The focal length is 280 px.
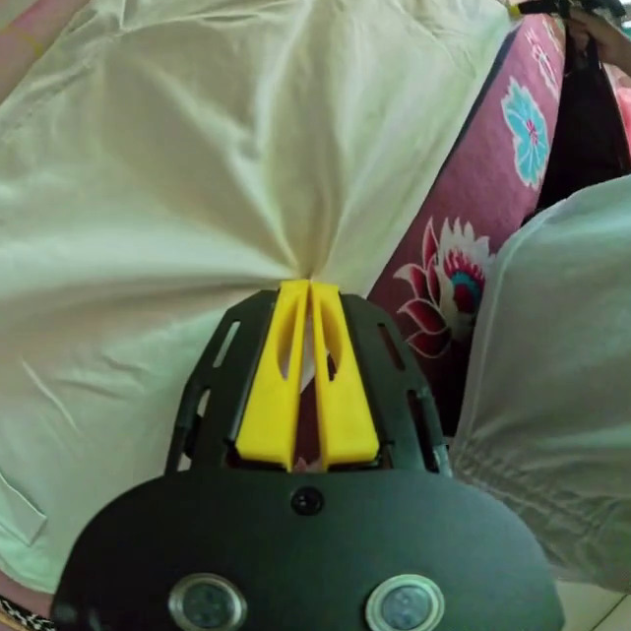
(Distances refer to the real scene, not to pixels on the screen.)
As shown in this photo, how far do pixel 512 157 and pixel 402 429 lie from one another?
0.365 metres

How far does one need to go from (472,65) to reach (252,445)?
380 mm

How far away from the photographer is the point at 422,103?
7.57 inches

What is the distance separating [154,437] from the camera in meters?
0.160

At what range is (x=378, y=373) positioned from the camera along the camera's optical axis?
0.272 ft

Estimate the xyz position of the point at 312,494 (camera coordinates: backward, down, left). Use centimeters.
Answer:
(-5.3, 3.8, 0.0)

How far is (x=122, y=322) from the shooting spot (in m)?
0.146

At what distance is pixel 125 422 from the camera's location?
0.493 feet

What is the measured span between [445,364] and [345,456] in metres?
0.230

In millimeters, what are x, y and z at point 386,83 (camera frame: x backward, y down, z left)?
(-172, -186, -60)

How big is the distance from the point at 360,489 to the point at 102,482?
8.27 inches

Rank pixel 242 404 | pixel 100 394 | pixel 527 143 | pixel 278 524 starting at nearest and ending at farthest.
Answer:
pixel 278 524
pixel 242 404
pixel 100 394
pixel 527 143

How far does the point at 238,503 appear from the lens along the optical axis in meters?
0.049

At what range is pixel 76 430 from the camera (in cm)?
13.5

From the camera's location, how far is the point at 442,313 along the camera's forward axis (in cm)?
24.2

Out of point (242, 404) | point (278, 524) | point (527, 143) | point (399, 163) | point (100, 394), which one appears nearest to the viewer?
point (278, 524)

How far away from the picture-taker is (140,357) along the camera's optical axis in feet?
0.508

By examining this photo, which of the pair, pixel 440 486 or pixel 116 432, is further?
pixel 116 432

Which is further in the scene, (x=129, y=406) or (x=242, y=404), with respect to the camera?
(x=129, y=406)

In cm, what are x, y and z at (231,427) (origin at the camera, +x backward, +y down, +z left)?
(-6.8, 2.9, 2.1)

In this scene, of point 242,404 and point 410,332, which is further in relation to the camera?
point 410,332

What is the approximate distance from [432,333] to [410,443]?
0.639 ft

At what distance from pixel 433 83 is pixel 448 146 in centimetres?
6.7
